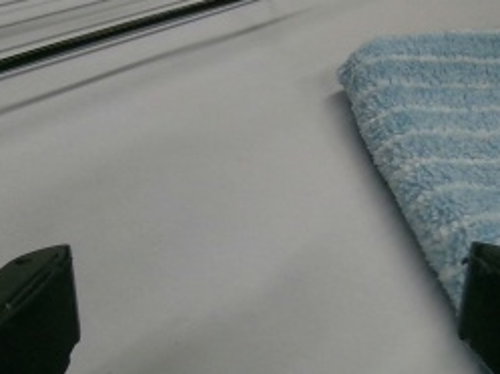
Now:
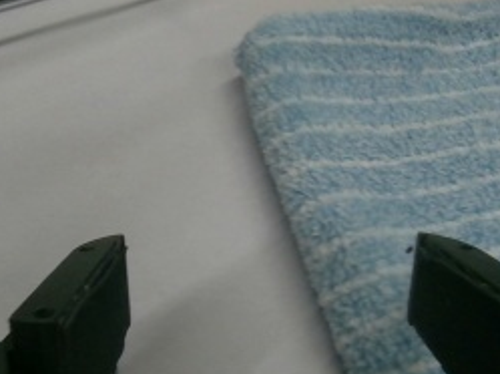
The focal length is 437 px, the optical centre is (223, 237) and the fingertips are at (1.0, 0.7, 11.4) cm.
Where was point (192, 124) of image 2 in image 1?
[303, 132]
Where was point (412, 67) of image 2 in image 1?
[498, 81]
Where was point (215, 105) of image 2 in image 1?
[320, 116]
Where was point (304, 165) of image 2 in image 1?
[417, 162]
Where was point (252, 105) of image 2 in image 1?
[360, 114]
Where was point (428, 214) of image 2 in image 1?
out of view
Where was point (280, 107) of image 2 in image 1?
[389, 114]
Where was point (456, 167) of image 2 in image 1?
out of view
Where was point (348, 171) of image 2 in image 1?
[456, 167]
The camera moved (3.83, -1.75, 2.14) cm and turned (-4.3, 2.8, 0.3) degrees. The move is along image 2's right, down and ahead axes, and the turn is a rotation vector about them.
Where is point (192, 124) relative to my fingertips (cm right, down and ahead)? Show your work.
Same point in image 1: (303, 132)
Lens distortion: small
Without the rotation = (303, 132) rotated by (4.3, -2.8, -0.3) degrees = (282, 97)
Disparity in x = 282 - 192 = 90 px
Pixels from centre = 282 - 223 = 59 px
Depth = (focal length * move right - pixels from centre * move ahead) / disparity = (437 * 3.83 - 59 * 2.14) / 90 = (1673.71 - 126.26) / 90 = 1547.45 / 90 = 17.2 cm
Right of the camera = (x - centre x) * depth / focal length = (192 - 223) * 17.2 / 437 = -1.2 cm
Down from the camera = (y - centre y) * depth / focal length = (124 - 237) * 17.2 / 437 = -4.4 cm
Offset = (right, down, depth) - fingertips = (-1.2, -4.4, 17.2) - (1.0, 0.7, 11.4) = (-2.2, -5.1, 5.8) cm
Would the fingertips close on that exact spot? no
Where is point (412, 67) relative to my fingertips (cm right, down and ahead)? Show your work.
Same point in image 1: (498, 81)
Lens distortion: small
Without the rotation = (498, 81) rotated by (4.3, -2.8, -0.3) degrees = (476, 47)
Disparity in x = 476 - 412 = 64 px
Pixels from centre = 476 - 223 = 253 px
Depth = (focal length * move right - pixels from centre * move ahead) / disparity = (437 * 3.83 - 253 * 2.14) / 64 = (1673.71 - 541.42) / 64 = 1132.29 / 64 = 17.7 cm
Right of the camera = (x - centre x) * depth / focal length = (412 - 223) * 17.7 / 437 = 7.7 cm
Down from the camera = (y - centre y) * depth / focal length = (67 - 237) * 17.7 / 437 = -6.9 cm
Offset = (right, down, depth) - fingertips = (7.7, -6.9, 17.7) - (1.0, 0.7, 11.4) = (6.7, -7.6, 6.3) cm
Would the fingertips close on that exact spot? no
